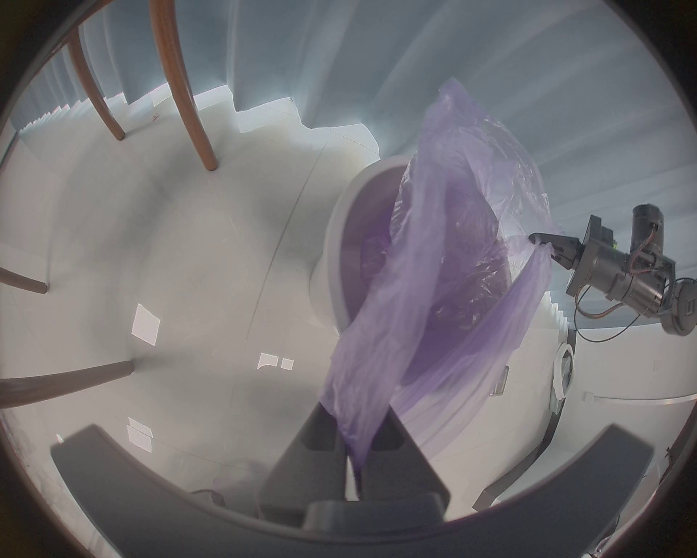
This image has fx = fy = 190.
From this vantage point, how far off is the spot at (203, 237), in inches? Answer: 11.0 in
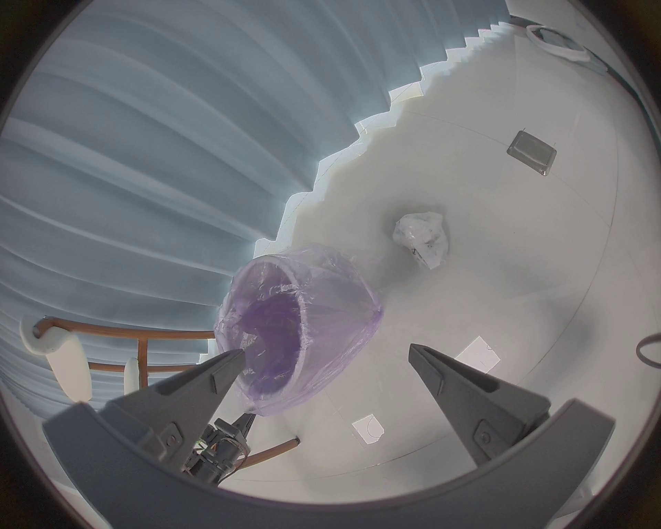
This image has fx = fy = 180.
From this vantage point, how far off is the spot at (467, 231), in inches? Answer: 12.4 in
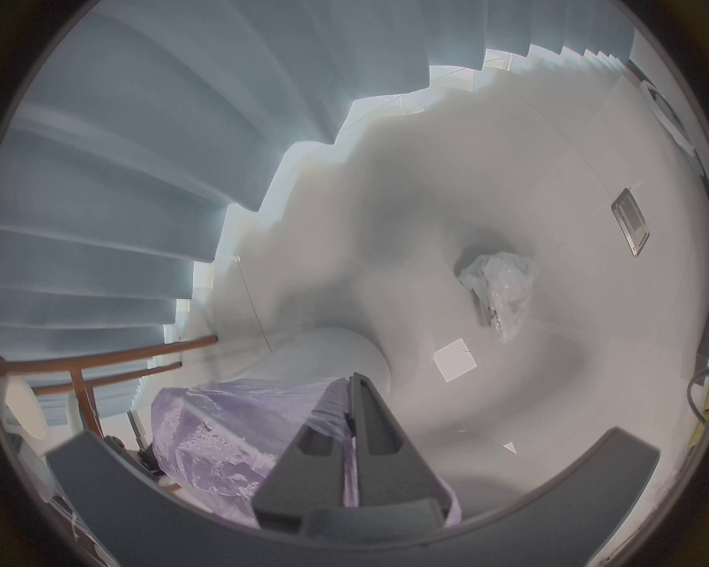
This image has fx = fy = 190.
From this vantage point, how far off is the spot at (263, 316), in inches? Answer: 15.6 in
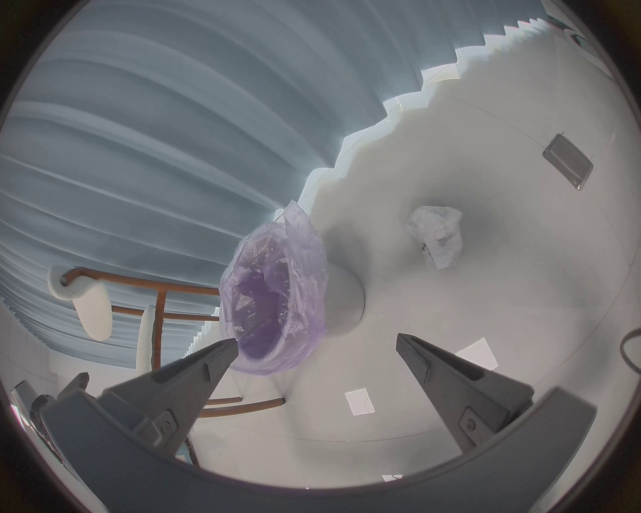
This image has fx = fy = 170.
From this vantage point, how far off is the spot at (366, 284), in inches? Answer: 15.9 in
